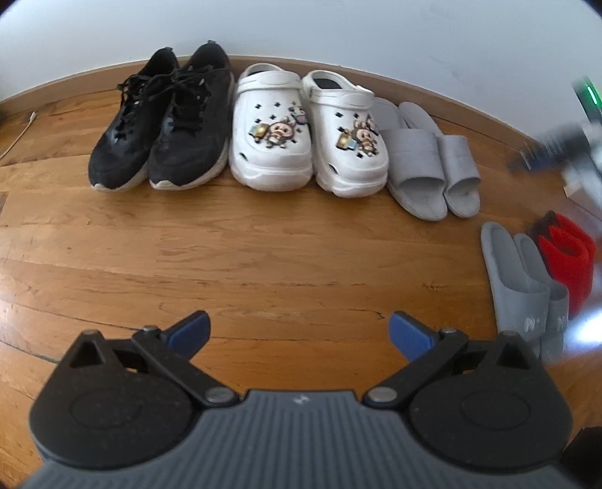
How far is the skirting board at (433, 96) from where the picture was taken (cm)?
47.5
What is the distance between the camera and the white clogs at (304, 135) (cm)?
31.9
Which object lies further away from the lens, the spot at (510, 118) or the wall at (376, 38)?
spot at (510, 118)
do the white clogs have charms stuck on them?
yes, they do
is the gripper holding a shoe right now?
no, it's empty
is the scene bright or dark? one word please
bright
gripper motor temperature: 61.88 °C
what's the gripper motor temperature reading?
61.88 °C
